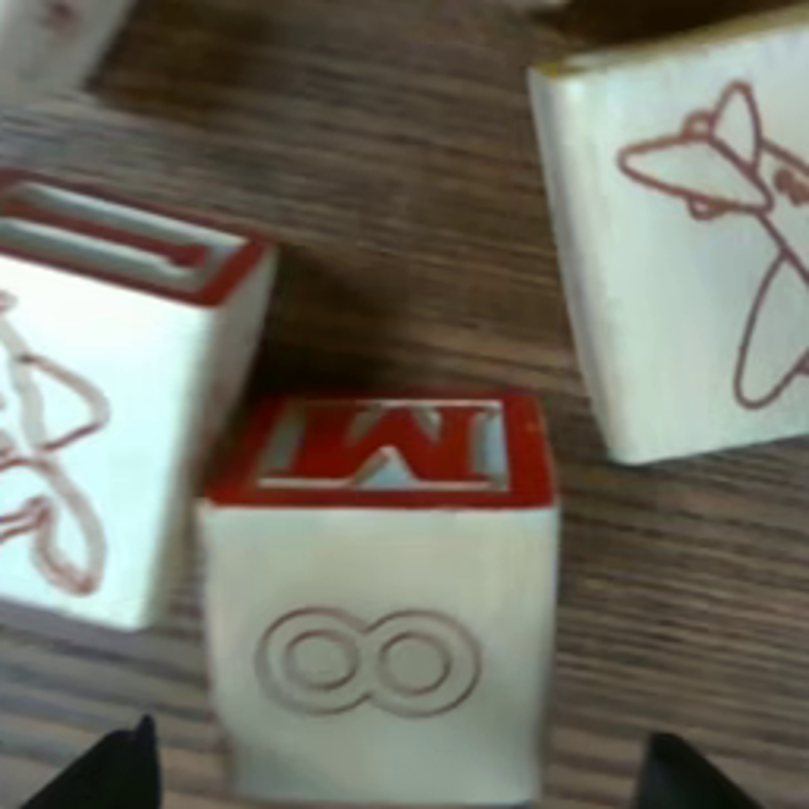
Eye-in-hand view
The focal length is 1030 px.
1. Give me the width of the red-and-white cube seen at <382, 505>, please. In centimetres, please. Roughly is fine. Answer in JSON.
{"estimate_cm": 3}
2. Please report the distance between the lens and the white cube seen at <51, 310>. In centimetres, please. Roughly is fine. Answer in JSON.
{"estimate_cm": 8}
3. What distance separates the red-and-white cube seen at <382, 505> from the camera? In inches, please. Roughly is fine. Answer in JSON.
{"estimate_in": 3}
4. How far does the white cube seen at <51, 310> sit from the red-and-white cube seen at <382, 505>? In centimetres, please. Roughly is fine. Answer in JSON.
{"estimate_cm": 3}
